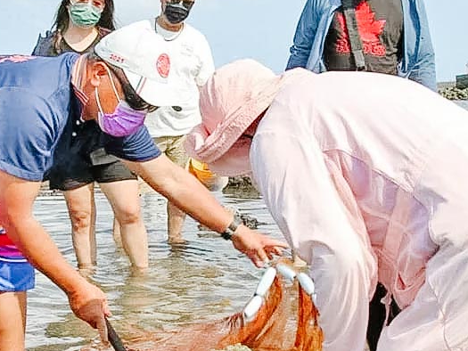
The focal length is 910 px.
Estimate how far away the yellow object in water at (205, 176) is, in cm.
740.2
